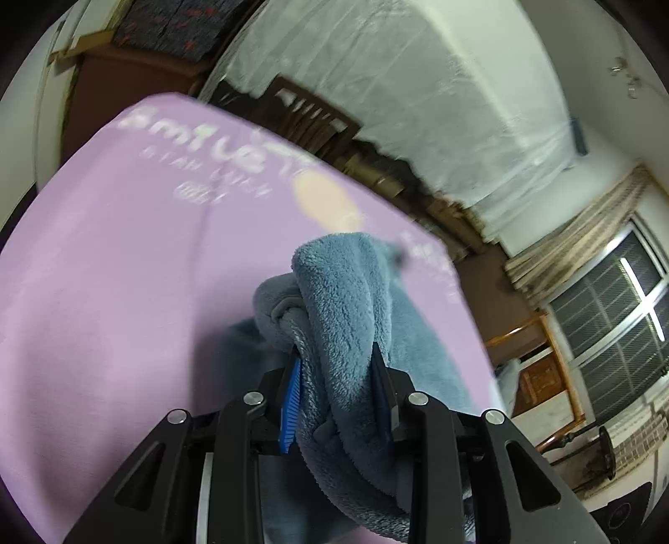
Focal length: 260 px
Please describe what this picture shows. A black two-fingered gripper holds a fluffy blue cloth above a light purple surface with printed lettering, with wooden furniture, translucent sheeting and a window in the background.
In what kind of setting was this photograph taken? The photograph was taken indoors, in a room with wooden furniture and a curtained window.
What's the depth of the point at (347, 301) in this frame? Use a full sentence. The point at (347, 301) has a depth from the camera of 4.4 inches.
How far from the camera would you say the point at (418, 104) is? Use a full sentence. The point at (418, 104) sits 33.2 inches from the camera.
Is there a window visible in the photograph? Yes, there is.
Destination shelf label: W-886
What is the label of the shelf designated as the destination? The destination shelf label is W-886.
Between the point at (418, 104) and the point at (347, 301), how far is it? Use a full sentence. The actual distance between the point at (347, 301) and the point at (418, 104) is close to 43.6 inches.
